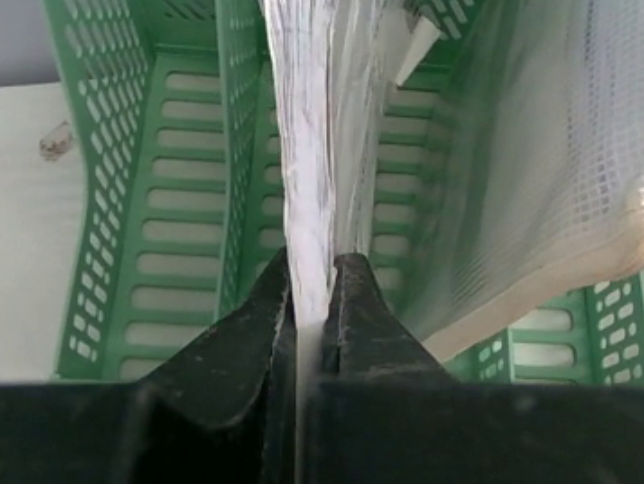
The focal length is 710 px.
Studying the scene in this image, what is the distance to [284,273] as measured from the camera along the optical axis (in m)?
0.13

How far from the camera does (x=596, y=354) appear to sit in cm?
46.3

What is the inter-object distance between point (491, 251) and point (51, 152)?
1.226ft

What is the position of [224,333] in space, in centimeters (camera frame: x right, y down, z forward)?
(-1.3, 1.2, 9.9)

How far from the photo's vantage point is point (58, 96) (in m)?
0.53

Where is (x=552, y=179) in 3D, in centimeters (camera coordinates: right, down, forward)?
(6.8, -1.8, 20.5)

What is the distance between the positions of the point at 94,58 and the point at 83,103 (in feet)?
0.09

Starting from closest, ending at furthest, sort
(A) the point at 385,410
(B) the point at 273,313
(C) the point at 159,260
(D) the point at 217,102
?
1. (A) the point at 385,410
2. (B) the point at 273,313
3. (C) the point at 159,260
4. (D) the point at 217,102

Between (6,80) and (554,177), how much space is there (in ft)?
1.51

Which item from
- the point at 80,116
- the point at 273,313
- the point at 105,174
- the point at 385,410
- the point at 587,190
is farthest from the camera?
the point at 105,174

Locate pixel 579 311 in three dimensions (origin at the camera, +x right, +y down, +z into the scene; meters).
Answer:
(0.177, 0.047, 0.483)

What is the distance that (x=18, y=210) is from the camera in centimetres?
49.9

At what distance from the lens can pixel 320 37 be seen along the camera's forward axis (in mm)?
114

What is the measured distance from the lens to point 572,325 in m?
0.48

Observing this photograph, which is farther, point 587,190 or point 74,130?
point 74,130

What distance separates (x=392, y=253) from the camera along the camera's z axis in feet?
1.61

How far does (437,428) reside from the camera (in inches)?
1.30

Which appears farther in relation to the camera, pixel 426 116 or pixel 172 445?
pixel 426 116

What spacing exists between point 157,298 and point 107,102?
0.438ft

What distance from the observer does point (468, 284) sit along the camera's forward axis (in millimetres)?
271

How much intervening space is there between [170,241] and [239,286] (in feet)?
0.19

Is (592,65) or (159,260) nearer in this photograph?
(592,65)

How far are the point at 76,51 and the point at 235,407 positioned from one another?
0.33m
